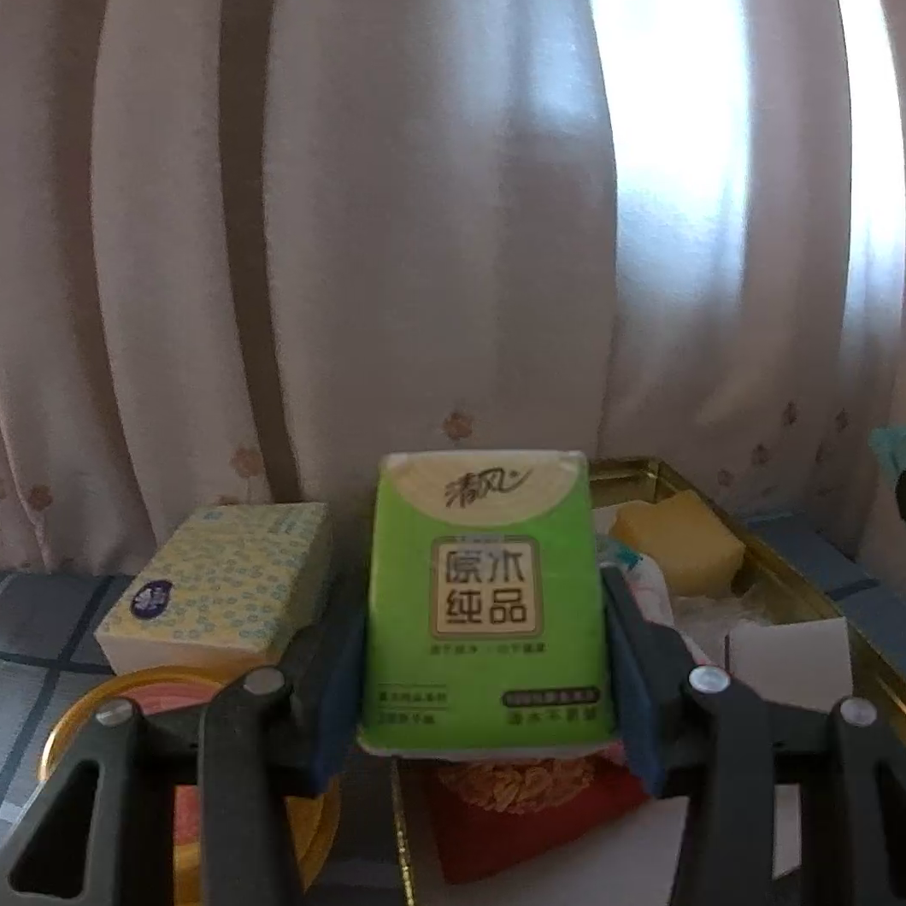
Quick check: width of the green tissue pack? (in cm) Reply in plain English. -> The span of the green tissue pack from edge to edge is 4.5 centimeters.
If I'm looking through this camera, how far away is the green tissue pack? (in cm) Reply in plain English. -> In this image, the depth of the green tissue pack is roughly 9.8 centimeters.
